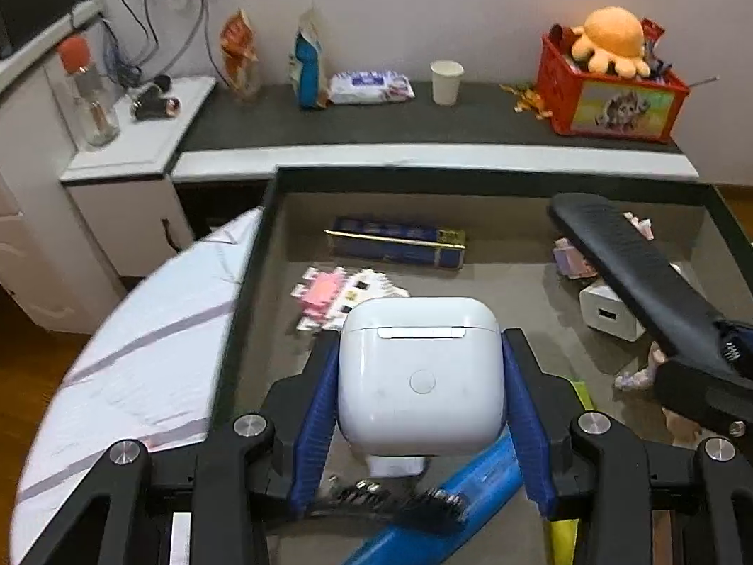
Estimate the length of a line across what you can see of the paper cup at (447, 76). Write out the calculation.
True size ≈ 10.5 cm
Edges: (447, 60), (447, 105)
Size in the image = 105 - 60 = 45 px
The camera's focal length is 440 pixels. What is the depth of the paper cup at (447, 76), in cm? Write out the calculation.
Distance from the camera = focal length · true size / size in the image = 440 · 10.5 / 45 = 102.7 cm
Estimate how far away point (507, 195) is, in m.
0.24
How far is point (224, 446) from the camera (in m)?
0.07
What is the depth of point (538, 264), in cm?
26.0
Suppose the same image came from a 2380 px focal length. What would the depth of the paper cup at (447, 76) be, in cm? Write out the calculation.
Distance from the camera = focal length · true size / size in the image = 2380 · 10.5 / 45 = 555.3 cm
